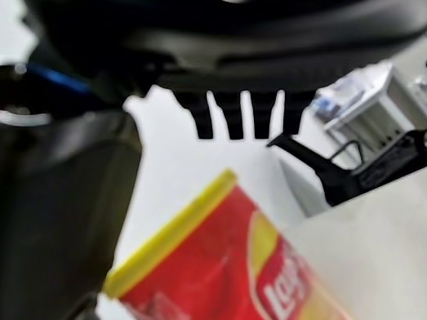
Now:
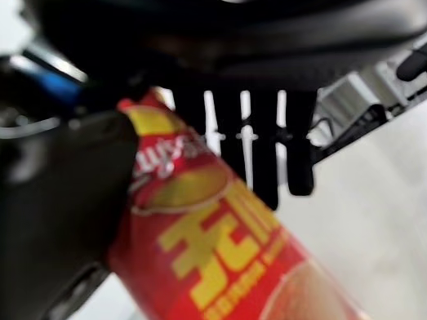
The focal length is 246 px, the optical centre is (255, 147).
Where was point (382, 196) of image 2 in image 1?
out of view
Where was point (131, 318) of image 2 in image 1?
out of view
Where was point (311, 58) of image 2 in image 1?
on the gripper
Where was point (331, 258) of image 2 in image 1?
out of view
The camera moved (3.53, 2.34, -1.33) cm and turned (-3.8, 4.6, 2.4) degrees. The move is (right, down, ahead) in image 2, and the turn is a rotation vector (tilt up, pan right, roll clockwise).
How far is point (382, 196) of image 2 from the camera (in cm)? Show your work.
Same point in image 1: out of view, so can't triangulate
Depth by eye: about 25.3 cm
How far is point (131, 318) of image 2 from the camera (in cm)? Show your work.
Same point in image 1: out of view, so can't triangulate
Depth by eye: about 67.4 cm
